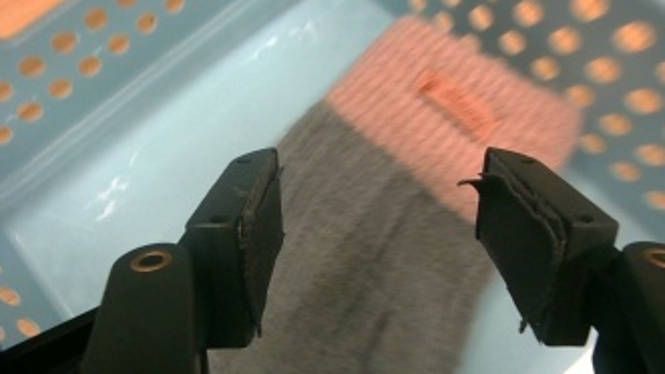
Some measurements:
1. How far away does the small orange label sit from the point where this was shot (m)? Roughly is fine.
roughly 0.15 metres
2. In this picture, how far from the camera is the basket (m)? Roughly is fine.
roughly 0.20 metres
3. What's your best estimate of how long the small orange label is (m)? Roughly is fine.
roughly 0.03 metres
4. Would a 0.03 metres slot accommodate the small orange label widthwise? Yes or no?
yes
